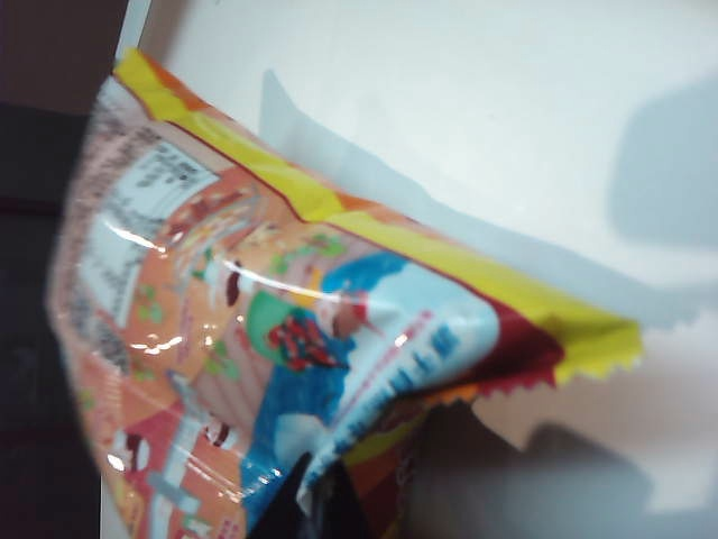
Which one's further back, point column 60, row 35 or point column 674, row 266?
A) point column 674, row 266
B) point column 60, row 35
B
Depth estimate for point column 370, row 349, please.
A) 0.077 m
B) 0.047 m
A
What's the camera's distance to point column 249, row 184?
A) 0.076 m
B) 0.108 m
B
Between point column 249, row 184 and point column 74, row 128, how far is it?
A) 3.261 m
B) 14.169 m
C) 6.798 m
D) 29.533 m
A
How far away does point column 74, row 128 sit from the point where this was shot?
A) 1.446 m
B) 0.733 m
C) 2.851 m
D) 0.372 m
C
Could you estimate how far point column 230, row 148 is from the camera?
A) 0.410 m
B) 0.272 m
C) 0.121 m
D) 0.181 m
C
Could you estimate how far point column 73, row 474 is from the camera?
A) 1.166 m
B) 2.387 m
B
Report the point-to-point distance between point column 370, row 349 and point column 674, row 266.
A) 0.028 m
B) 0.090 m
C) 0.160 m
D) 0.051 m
D
